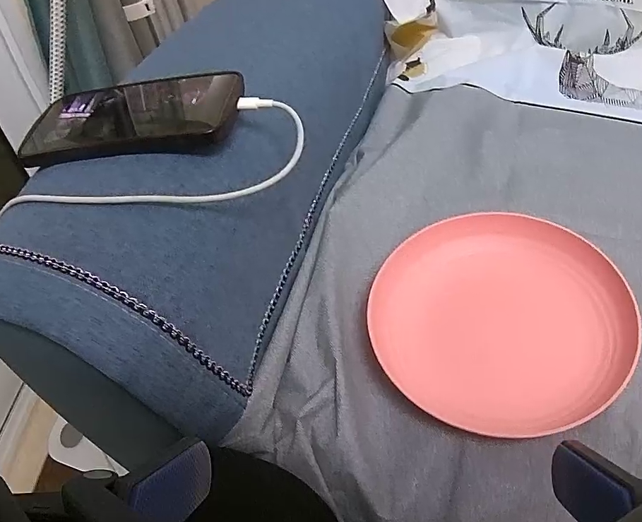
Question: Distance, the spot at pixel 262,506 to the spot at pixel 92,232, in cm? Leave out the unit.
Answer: 19.3

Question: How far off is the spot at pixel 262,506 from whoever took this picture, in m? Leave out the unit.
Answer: 0.300

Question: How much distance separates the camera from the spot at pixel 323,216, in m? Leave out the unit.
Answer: 0.460

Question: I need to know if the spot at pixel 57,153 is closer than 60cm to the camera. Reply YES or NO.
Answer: YES

